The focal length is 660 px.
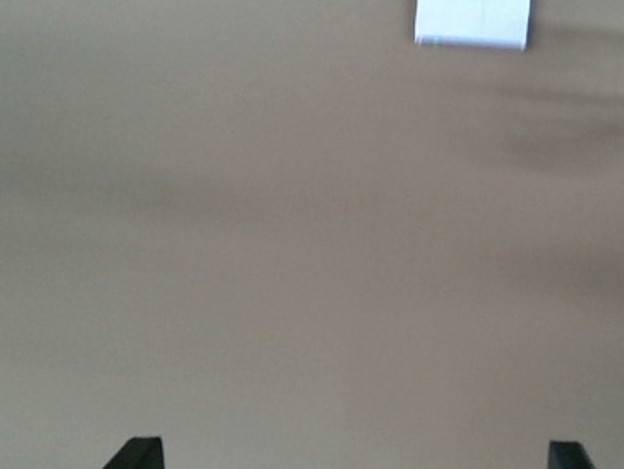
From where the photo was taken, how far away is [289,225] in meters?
0.516

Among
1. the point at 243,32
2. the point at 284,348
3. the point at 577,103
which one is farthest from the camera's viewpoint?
the point at 284,348

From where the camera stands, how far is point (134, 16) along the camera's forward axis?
0.484 meters

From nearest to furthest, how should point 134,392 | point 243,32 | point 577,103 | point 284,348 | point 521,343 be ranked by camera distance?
point 577,103, point 243,32, point 521,343, point 284,348, point 134,392

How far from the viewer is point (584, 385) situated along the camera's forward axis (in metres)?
0.509

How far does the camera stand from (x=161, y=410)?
611mm

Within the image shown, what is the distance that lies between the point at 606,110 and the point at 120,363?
45.4 centimetres

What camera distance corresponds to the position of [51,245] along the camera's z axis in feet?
1.875

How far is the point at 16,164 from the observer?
551 millimetres

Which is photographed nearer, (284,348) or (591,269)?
(591,269)

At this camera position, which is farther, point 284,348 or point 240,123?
point 284,348

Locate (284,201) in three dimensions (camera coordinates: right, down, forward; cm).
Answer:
(-2.0, -2.5, 51.0)

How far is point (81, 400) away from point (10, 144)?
0.779ft

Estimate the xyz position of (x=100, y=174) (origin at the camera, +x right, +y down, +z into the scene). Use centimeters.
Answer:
(-16.3, -4.7, 53.7)

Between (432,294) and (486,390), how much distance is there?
98mm

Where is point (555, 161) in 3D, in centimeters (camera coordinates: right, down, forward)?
(17.5, -5.3, 45.0)

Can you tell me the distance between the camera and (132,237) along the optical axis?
55.1cm

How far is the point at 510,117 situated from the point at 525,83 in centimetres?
2.6

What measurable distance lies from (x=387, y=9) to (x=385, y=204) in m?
0.142

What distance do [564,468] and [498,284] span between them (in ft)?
1.243

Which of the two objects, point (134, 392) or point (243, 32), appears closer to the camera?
point (243, 32)

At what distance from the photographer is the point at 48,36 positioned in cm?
50.5

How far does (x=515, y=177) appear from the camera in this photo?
46.1 centimetres
